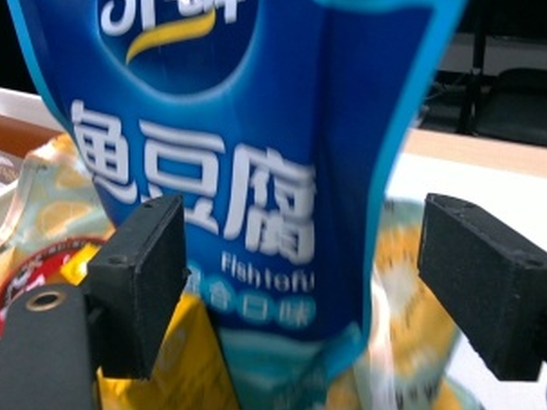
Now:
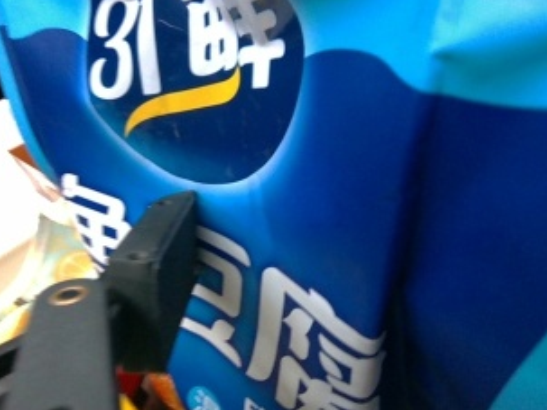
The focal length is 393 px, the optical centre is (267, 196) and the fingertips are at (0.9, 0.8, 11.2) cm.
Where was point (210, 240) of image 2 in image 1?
[192, 143]
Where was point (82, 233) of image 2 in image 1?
[87, 152]
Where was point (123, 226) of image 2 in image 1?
[121, 143]
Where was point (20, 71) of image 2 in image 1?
[39, 18]
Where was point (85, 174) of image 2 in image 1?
[89, 100]
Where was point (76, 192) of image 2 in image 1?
[82, 117]
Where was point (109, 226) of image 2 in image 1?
[109, 144]
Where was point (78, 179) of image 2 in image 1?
[84, 105]
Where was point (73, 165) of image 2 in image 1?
[79, 92]
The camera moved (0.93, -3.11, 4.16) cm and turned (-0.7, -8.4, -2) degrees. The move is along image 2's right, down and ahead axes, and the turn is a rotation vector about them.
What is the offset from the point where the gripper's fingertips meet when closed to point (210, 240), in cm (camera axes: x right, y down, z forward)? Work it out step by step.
Match in image 1: (192, 143)
Lens distortion: small
Corrected for the turn = (192, 143) rotated by (0.7, 8.4, 2) degrees = (252, 137)
Parallax in y = 137 − 240 = -103 px
Pixels from centre = 137 − 196 = -59 px
Depth = (focal length × move down − pixels from centre × move ahead) ÷ parallax = (393 × (-3.11) − (-59) × 4.16) ÷ (-103) = (-1222.23 − (-245.44)) ÷ (-103) = -976.79 ÷ (-103) = 9.5 cm
Right of the camera = (x − centre x) × depth ÷ focal length = (210 − 267) × 9.5 ÷ 393 = -1.4 cm
Down from the camera = (y − centre y) × depth ÷ focal length = (240 − 196) × 9.5 ÷ 393 = 1.1 cm
Offset = (right, down, depth) − fingertips = (-1.4, 1.1, 9.5) − (0.9, 0.8, 11.2) = (-2.3, 0.3, -1.7) cm
Between the fingers? maybe
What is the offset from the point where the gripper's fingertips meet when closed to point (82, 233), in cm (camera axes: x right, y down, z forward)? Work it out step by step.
Match in image 1: (87, 152)
Lens distortion: small
Corrected for the turn = (87, 152) rotated by (0.7, 8.4, 2) degrees = (154, 145)
Parallax in y = 145 − 233 = -88 px
Pixels from centre = 145 − 196 = -51 px
Depth = (focal length × move down − pixels from centre × move ahead) ÷ parallax = (393 × (-3.11) − (-51) × 4.16) ÷ (-88) = (-1222.23 − (-212.16)) ÷ (-88) = -1010.07 ÷ (-88) = 11.5 cm
Right of the camera = (x − centre x) × depth ÷ focal length = (82 − 267) × 11.5 ÷ 393 = -5.4 cm
Down from the camera = (y − centre y) × depth ÷ focal length = (233 − 196) × 11.5 ÷ 393 = 1.1 cm
Offset = (right, down, depth) − fingertips = (-5.4, 1.1, 11.5) − (0.9, 0.8, 11.2) = (-6.3, 0.3, 0.3) cm
Between the fingers? no
